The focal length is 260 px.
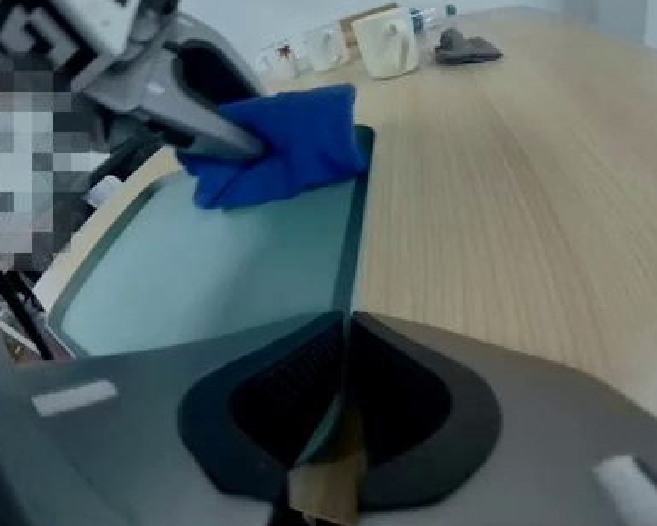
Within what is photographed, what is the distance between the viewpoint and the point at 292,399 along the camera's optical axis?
0.09 meters

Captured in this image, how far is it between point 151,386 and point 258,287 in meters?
0.10

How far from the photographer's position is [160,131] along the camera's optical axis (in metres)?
0.13

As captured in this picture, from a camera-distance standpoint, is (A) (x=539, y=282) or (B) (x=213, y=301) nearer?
(A) (x=539, y=282)

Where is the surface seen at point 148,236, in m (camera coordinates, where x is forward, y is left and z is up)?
(0.259, 0.202, 0.019)

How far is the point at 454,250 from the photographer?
122mm

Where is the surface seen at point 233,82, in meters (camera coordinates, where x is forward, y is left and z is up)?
(0.159, 0.079, 0.135)

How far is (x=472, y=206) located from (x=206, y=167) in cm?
19.7

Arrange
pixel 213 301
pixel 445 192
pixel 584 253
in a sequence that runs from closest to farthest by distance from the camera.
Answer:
pixel 584 253 < pixel 445 192 < pixel 213 301

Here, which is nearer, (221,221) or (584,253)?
(584,253)

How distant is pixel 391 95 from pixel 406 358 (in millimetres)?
291

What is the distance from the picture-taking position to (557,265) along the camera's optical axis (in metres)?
0.09

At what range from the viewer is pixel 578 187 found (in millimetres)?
103

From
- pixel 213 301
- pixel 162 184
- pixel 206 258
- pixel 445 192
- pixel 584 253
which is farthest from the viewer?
pixel 162 184

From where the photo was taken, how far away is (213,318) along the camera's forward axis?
161 mm

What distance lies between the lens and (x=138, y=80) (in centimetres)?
10.1

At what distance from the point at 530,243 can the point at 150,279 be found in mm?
279

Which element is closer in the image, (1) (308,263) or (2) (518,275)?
(2) (518,275)

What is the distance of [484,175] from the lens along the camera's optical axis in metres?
0.14

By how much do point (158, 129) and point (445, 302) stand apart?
185 millimetres

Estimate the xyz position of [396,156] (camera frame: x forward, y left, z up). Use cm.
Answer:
(18.2, -5.3, 8.2)

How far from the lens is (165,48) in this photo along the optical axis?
0.11m

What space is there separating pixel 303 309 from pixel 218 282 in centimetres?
7.5
